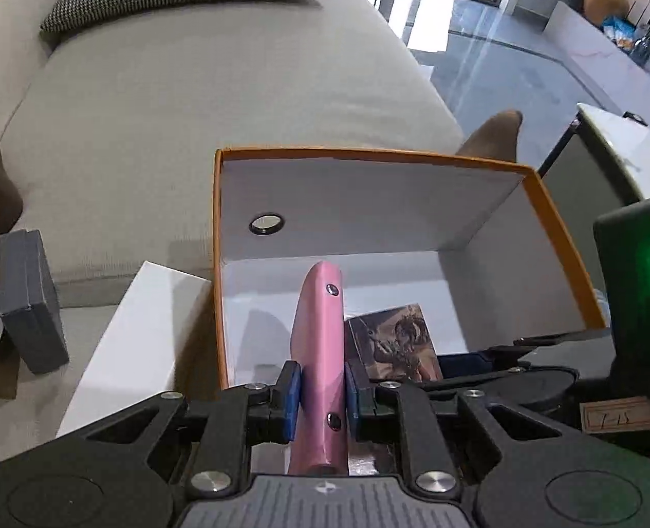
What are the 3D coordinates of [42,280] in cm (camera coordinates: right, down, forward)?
(-17.7, 0.8, 19.3)

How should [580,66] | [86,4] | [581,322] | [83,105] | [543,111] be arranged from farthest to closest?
[580,66]
[543,111]
[86,4]
[83,105]
[581,322]

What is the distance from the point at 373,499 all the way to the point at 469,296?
281 mm

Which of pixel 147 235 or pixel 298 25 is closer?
pixel 147 235

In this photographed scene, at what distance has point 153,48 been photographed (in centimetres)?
44.9

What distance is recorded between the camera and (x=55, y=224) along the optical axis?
0.940ft

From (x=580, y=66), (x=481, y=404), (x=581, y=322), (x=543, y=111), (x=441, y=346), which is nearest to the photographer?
(x=481, y=404)

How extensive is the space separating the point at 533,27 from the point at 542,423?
127.09 inches

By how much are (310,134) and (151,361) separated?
0.276 m

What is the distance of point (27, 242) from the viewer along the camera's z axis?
0.675ft

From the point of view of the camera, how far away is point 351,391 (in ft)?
0.391

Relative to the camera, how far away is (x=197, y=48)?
45.7 centimetres

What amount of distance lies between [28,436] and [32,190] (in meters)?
0.242

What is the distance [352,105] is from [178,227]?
10.05 inches

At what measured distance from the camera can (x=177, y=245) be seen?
295 mm

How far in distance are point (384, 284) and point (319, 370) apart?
17.9 centimetres

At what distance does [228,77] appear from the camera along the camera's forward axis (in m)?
0.425

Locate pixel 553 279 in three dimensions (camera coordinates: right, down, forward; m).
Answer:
(0.157, 0.008, 0.232)

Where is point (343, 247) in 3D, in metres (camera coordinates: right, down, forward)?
(0.015, -0.013, 0.306)

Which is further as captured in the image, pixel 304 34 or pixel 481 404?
pixel 304 34

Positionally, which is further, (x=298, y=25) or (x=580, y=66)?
(x=580, y=66)

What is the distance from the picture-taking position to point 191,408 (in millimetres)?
92

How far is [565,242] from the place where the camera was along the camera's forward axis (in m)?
0.221
